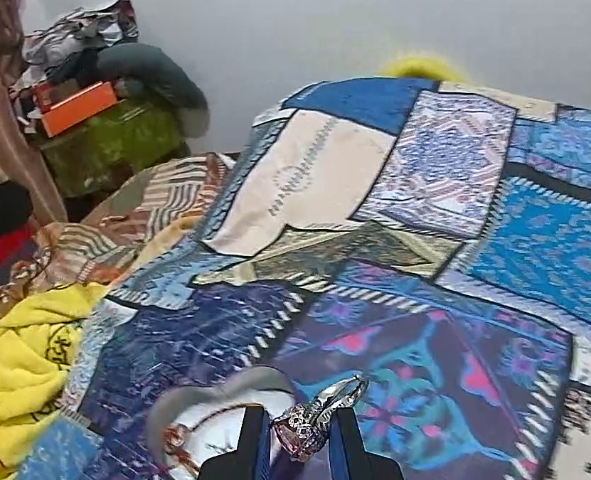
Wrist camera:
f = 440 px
**Relative to the camera, is the orange box located at [78, 107] nearer than the yellow towel located at [15, 384]? Answer yes or no.**
no

**The surface at [545, 355] is how far from the camera, in metres? Answer in a sentence.**
From the viewpoint of this photo, the surface at [545, 355] is 0.256 m away.

**The open jewelry box located at [200, 433] or the surface at [37, 164], farther from camera? Answer in a sentence.**
Seen from the camera, of the open jewelry box located at [200, 433] and the surface at [37, 164] the further one is the surface at [37, 164].

**Which of these two is further from the camera: the patchwork quilt located at [555, 242], the surface at [159, 333]? Answer in a sentence.**
From the camera's viewpoint, the farther of the patchwork quilt located at [555, 242] and the surface at [159, 333] is the patchwork quilt located at [555, 242].

**Distance of the yellow towel located at [15, 384] relative to the pink stone located at [306, 427], in metres? Answer in a sentence.**
As the crow flies, the pink stone located at [306, 427] to the yellow towel located at [15, 384] is 0.495 m.

**distance from camera to the pink stone located at [306, 427], in metres? Answer in a sentence.**
The distance from the camera to the pink stone located at [306, 427] is 0.123 m.

**Estimate how far the orange box located at [78, 107] lies from the surface at [496, 171] in the physical scene. Give it in metres. Answer in a sentence.**
The straight-line distance between the surface at [496, 171] and the orange box located at [78, 107] is 1.388 m.

